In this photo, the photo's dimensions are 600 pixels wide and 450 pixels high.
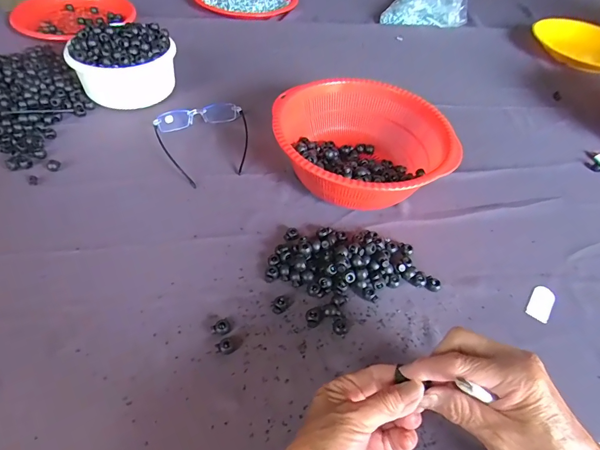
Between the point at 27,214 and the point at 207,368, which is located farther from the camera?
the point at 27,214

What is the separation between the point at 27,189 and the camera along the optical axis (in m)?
0.502

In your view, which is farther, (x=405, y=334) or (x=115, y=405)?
(x=405, y=334)

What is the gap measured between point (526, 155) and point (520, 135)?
37 millimetres

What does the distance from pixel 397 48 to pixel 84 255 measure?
792mm

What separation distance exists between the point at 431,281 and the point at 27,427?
16.70 inches

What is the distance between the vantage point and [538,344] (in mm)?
423

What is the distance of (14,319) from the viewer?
0.392 metres

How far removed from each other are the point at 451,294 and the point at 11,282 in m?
0.495

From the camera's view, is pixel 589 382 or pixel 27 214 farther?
pixel 27 214

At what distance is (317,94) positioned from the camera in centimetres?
56.5

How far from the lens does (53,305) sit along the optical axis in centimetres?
40.4

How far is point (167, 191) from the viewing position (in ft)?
1.721

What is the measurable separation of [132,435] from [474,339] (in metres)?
0.297

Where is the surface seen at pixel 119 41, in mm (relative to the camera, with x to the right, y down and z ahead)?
(-279, -283, 592)

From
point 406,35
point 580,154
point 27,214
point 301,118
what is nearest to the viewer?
point 27,214

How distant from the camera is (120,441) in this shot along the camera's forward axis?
0.330 metres

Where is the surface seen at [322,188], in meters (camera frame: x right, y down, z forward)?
(0.029, -0.046, 0.482)

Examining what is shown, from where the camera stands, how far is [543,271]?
1.583 ft

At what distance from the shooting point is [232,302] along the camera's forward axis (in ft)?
1.380

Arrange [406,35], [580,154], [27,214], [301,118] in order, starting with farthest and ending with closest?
[406,35], [580,154], [301,118], [27,214]

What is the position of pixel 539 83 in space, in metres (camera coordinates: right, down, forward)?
(0.480, -0.284, 0.769)

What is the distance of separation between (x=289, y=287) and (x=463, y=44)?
30.23 inches
